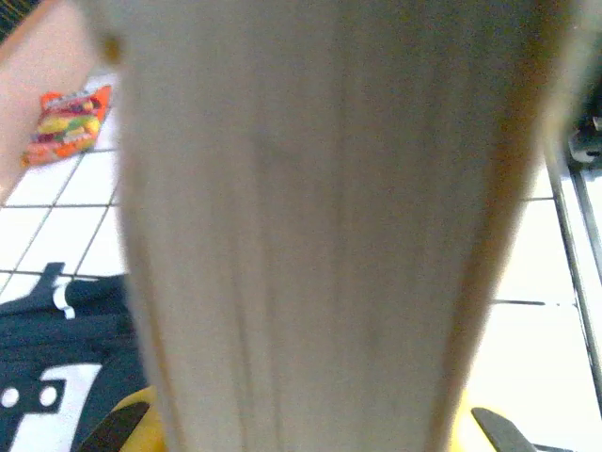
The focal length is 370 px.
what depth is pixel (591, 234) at 30.1 centimetres
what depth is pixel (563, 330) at 27.4 centimetres
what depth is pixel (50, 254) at 46.1 centimetres
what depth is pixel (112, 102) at 61.7 centimetres
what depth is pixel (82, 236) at 46.3 centimetres
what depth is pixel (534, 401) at 25.5 centimetres
